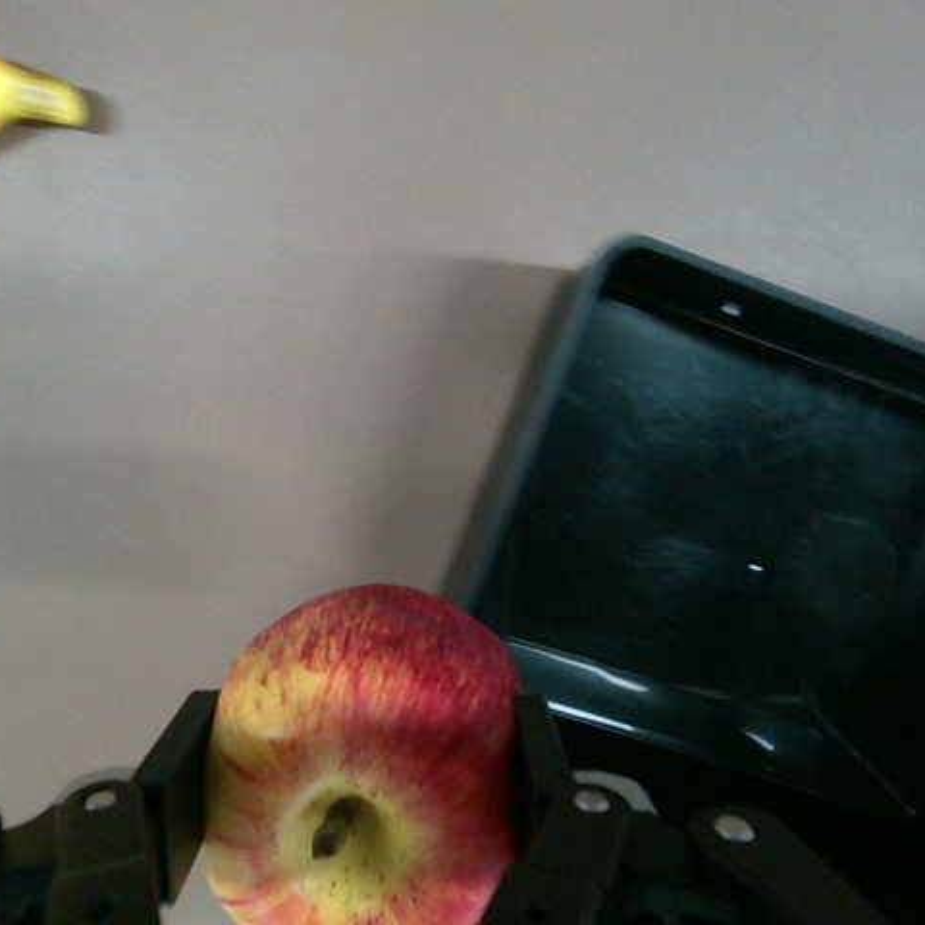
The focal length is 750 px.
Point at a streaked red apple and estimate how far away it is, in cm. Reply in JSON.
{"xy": [361, 769], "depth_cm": 12.9}
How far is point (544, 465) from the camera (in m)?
0.373
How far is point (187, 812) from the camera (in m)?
0.130
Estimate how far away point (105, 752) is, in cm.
41.8
